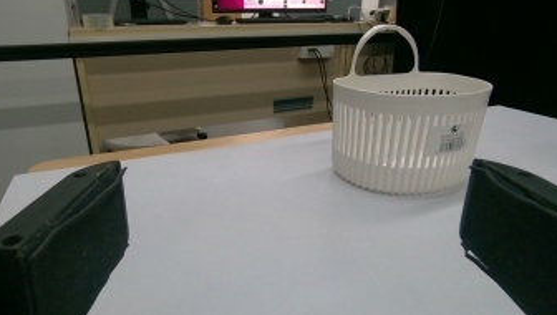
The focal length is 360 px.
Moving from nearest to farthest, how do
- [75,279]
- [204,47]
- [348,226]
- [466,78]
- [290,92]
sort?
[75,279] < [348,226] < [466,78] < [204,47] < [290,92]

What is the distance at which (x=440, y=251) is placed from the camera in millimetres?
281

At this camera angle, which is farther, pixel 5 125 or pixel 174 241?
pixel 5 125

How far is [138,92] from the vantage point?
138.4cm

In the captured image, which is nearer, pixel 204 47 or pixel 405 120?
pixel 405 120

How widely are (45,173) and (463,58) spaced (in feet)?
5.245

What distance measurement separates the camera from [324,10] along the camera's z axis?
1.916 m

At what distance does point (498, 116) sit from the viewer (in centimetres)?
64.3

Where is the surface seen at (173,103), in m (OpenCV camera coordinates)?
(-0.439, -0.224, 1.468)

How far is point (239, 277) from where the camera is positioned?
0.803 feet

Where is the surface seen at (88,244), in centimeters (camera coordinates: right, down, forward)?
(-3.8, 1.7, 7.0)

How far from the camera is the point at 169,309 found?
0.709 feet

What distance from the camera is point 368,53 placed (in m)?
1.788

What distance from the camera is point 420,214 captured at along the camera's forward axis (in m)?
0.330

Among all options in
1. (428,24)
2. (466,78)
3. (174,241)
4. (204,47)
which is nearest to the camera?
(174,241)

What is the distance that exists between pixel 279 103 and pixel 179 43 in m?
0.668

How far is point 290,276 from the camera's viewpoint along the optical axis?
0.249 m

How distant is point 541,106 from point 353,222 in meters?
1.414

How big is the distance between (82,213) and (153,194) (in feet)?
0.984

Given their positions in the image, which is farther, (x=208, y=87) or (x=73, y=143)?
(x=208, y=87)

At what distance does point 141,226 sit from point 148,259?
0.157 feet

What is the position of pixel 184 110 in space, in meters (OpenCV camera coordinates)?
(-0.399, -0.201, 1.501)

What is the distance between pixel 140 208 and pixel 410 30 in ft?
4.872
